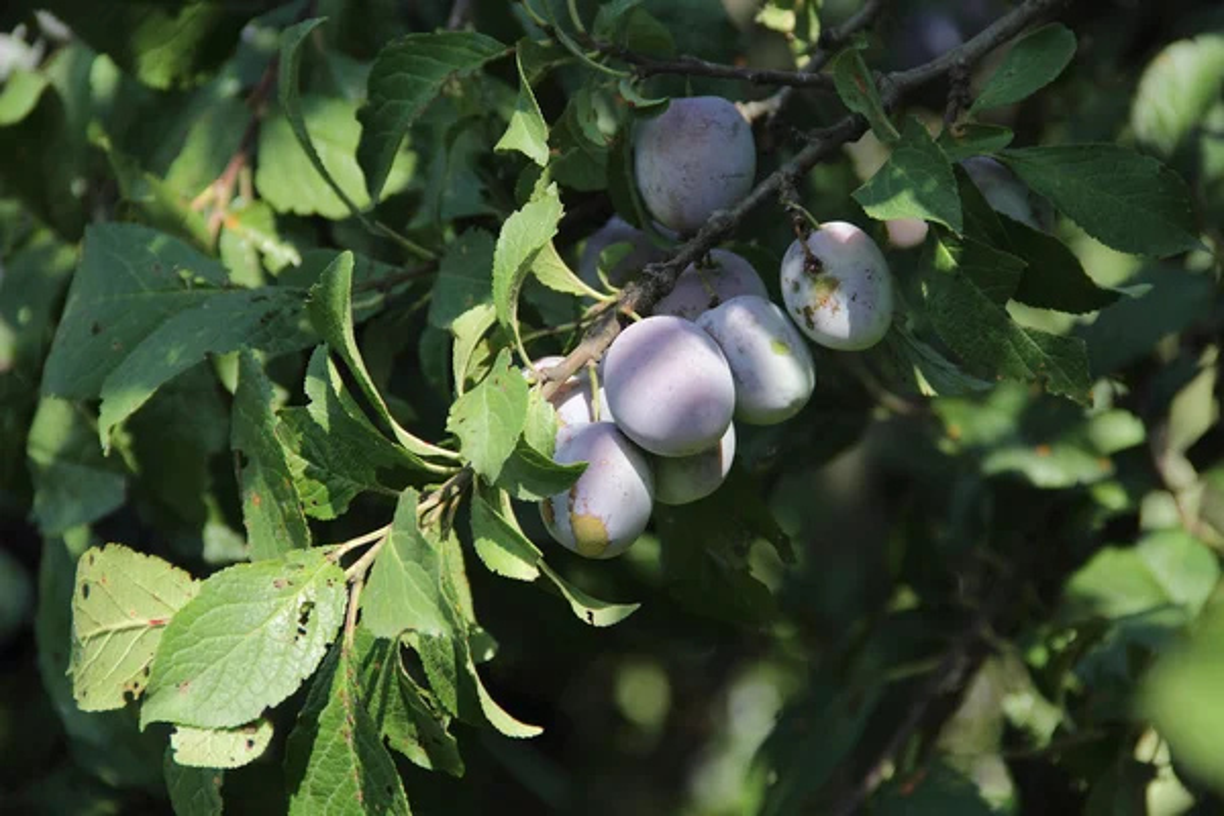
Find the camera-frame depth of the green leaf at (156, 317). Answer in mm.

619 mm

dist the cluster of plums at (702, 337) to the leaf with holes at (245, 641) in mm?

134 mm

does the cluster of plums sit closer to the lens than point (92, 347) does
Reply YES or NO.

YES

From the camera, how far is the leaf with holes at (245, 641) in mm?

483 mm

